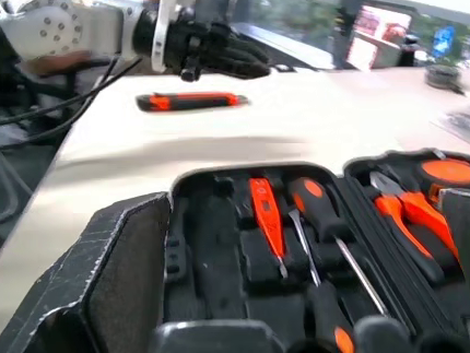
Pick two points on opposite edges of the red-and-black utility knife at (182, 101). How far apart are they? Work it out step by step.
Physical size ~ 15.7 cm
Opposite edges: (137, 103), (247, 100)
Size in the image = sqrt((247 - 137)**2 + (103 - 100)**2) = 110 px
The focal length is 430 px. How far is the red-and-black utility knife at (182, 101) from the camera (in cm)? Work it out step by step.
Depth = focal length * physical size / size in the image = 430 * 15.7 / 110 = 61.4 cm
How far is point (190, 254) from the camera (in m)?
0.294
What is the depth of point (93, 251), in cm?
6.6
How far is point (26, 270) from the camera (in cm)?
30.9
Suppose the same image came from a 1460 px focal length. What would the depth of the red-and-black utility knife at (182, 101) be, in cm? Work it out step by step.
Depth = focal length * physical size / size in the image = 1460 * 15.7 / 110 = 208.4 cm
